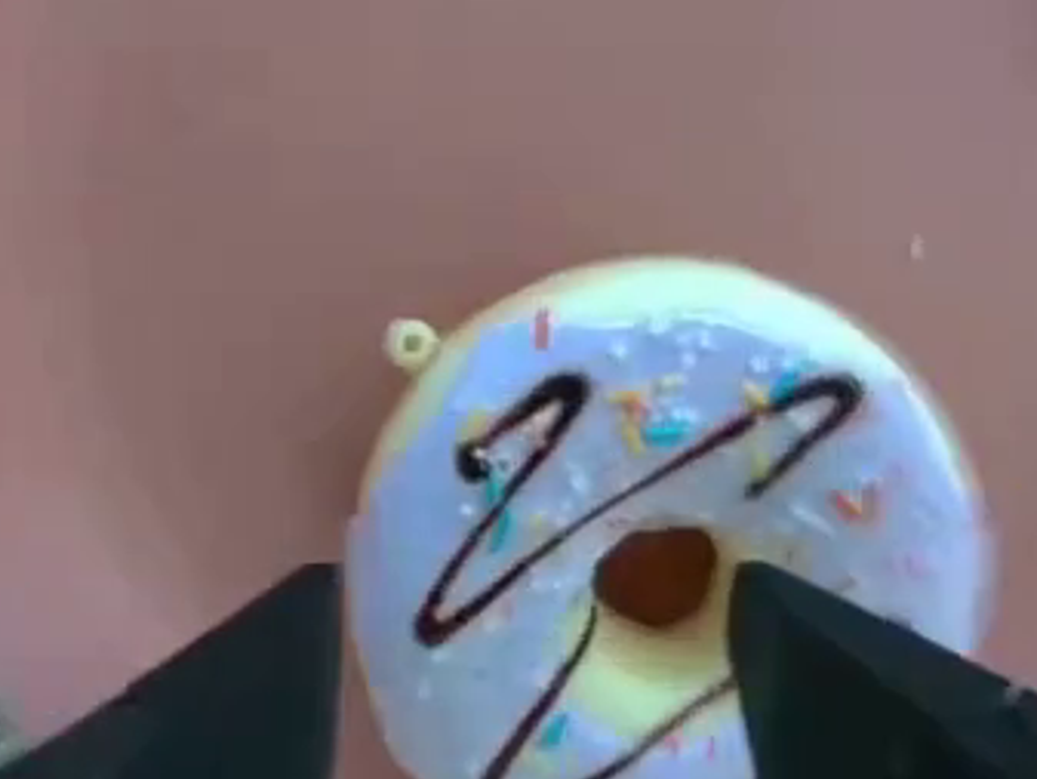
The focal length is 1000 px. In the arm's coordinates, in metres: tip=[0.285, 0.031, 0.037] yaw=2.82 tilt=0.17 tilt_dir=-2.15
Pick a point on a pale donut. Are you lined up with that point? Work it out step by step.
Pale donut: at (669, 592)
Where the gripper would land: (547, 582)
Error right in the picture ≈ 0.018 m
Error up in the picture ≈ -0.008 m
Picture right, in the arm's axes = (cos(yaw), sin(yaw)) = (cos(2.82), sin(2.82)) = (-0.949, 0.316)
Picture up, in the arm's axes = (-sin(yaw), cos(yaw)) = (-0.316, -0.949)
Move = error right × picture right + error up × picture up = 0.018 × (-0.949, 0.316) + (-0.008) × (-0.316, -0.949) = (-0.015, 0.013) m
New position = tip + move = (0.285, 0.031) + (-0.015, 0.013) = (0.270, 0.044) m
Length of the move = √((-0.015)² + 0.013²) = 0.01985 m
Lined up (within 0.02 m)? 0.01985 < 0.02, so yes
